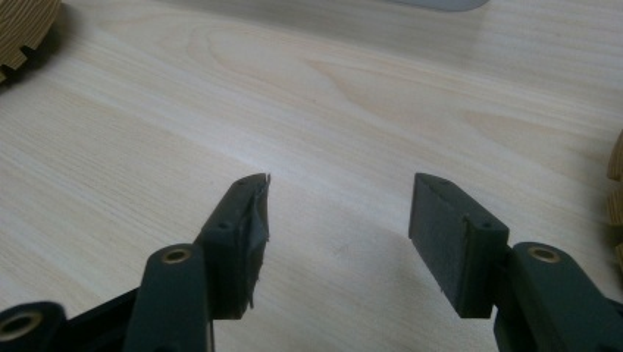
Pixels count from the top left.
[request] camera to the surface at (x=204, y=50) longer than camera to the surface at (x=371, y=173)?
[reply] yes
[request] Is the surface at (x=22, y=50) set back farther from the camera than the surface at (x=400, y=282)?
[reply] yes
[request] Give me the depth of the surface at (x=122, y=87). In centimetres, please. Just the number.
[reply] 18.9
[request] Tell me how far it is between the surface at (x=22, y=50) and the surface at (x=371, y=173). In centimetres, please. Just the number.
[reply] 22.1
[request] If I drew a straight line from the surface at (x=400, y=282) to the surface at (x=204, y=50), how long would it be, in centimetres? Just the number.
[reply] 16.8
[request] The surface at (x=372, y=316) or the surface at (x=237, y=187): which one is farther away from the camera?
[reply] surface at (x=372, y=316)
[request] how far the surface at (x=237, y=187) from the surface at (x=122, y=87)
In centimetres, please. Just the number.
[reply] 14.4
